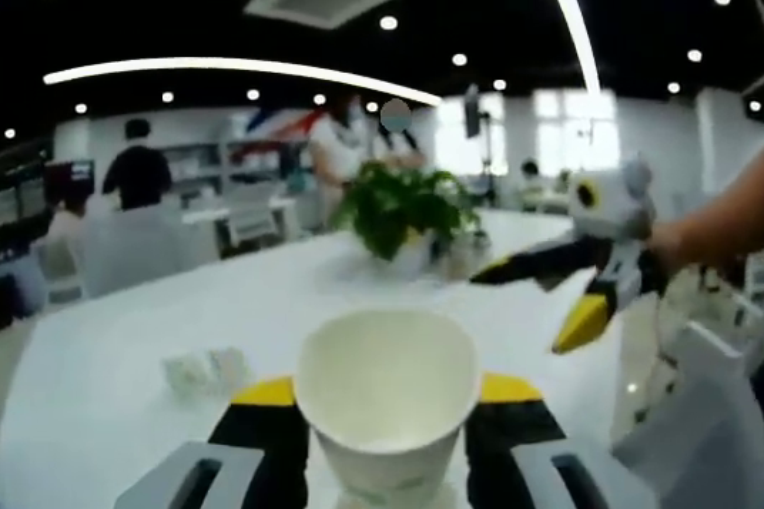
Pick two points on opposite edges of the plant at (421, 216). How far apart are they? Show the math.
Physical size ≈ 36.8 cm
Opposite edges: (341, 205), (479, 225)
Apparent size = √((479 − 341)² + (225 − 205)²) = 139 px
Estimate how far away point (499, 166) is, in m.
5.49
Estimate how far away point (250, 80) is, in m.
4.85
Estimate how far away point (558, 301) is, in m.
0.59
